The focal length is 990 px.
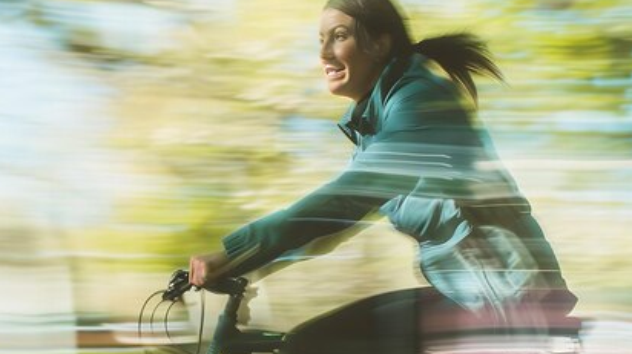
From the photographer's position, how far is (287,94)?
2.34 metres

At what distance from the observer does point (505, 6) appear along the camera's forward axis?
2246 millimetres

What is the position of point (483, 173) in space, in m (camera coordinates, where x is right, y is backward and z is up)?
(0.32, -1.92, 0.01)

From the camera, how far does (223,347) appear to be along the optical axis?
175 cm

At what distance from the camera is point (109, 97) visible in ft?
7.78

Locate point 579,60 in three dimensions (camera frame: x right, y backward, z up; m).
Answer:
(0.59, -2.24, 0.26)

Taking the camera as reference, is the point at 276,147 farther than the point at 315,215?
Yes

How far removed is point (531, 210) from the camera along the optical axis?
201cm

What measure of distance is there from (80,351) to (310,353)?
0.86 m

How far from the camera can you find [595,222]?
7.27 ft

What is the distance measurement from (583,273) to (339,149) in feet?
2.04

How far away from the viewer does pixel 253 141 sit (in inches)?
92.3

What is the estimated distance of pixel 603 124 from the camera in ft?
7.28

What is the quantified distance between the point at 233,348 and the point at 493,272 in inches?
19.0

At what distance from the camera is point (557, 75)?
2254 millimetres

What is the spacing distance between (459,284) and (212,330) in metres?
0.45

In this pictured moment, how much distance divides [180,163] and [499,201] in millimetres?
827

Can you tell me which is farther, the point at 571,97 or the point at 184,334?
the point at 571,97

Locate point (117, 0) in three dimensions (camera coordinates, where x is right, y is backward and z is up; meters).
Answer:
(-0.46, -2.32, 0.41)

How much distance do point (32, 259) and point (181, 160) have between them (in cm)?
46

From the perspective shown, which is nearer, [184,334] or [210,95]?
[184,334]
